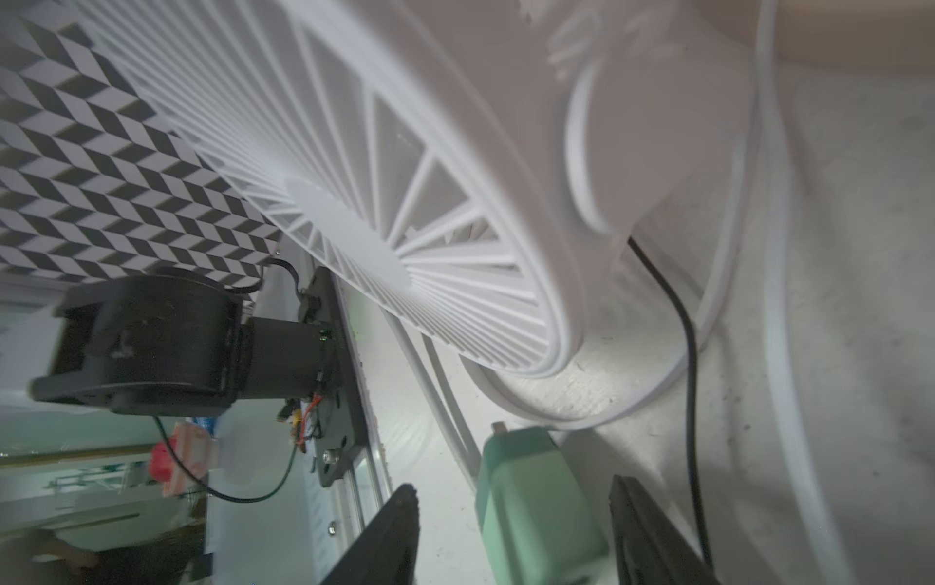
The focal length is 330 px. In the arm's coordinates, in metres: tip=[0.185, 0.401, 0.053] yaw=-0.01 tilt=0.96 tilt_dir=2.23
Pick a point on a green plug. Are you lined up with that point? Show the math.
Green plug: pixel (535, 506)
Where the gripper would land if lowered vertically: (513, 480)
Offset right in the picture ≈ 0.007 m
Offset up in the picture ≈ -0.006 m
Picture right, in the arm's axes = (cos(yaw), sin(yaw)) = (cos(-0.01), sin(-0.01)) = (1.000, -0.010)
Picture up, in the arm's axes = (-sin(yaw), cos(yaw)) = (0.010, 1.000)
Move = offset right × picture right + offset up × picture up = 0.007 × (1.000, -0.010) + (-0.006) × (0.010, 1.000) = (0.007, -0.006) m
New position = tip + move = (0.185, 0.401) + (0.007, -0.006) = (0.192, 0.395) m
Length of the move = √(0.007² + (-0.006)²) = 0.009 m
Lined up (within 0.02 m)? 0.009 < 0.02, so yes
